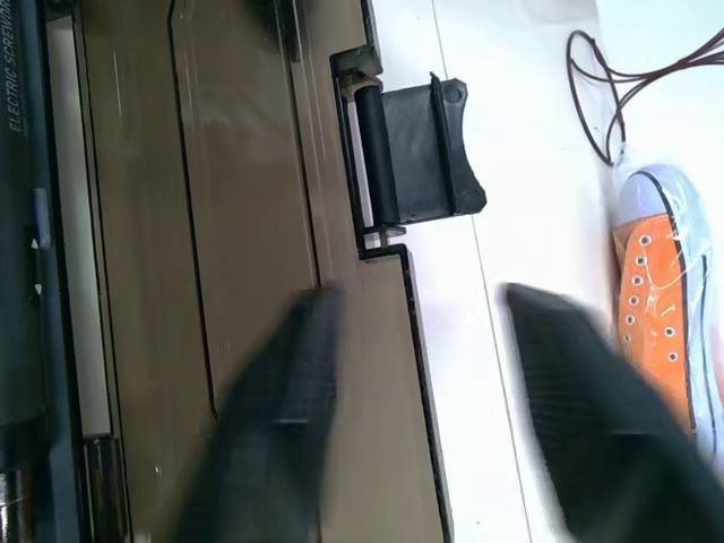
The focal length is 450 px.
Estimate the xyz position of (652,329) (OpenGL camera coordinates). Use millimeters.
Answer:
(251, -50, -375)

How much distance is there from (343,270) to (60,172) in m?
0.094

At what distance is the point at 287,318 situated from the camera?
0.086m

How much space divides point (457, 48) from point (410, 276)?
0.981ft

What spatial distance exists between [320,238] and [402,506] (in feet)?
0.210

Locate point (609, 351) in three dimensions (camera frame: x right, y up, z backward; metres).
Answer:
(0.041, -0.013, -0.072)

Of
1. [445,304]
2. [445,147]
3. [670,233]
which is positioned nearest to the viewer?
[445,147]

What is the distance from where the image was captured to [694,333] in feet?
1.211

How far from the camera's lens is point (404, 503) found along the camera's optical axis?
9.0cm

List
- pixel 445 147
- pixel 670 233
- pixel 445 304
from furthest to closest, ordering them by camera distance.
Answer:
pixel 670 233 → pixel 445 304 → pixel 445 147

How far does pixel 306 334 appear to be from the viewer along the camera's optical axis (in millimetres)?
80

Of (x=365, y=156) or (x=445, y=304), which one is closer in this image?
(x=365, y=156)

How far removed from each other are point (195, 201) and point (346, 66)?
0.057 metres

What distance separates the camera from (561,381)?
0.072 m

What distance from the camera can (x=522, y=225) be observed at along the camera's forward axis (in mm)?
355

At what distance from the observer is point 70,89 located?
13.6cm

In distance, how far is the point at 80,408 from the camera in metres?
0.126

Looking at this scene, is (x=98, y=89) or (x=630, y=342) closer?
(x=98, y=89)

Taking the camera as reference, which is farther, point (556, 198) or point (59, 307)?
point (556, 198)

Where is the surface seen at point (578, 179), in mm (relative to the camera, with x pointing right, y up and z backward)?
(220, 91, -439)

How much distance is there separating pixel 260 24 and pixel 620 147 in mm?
491

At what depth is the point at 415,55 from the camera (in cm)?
29.4

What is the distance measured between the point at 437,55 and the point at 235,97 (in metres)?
0.237
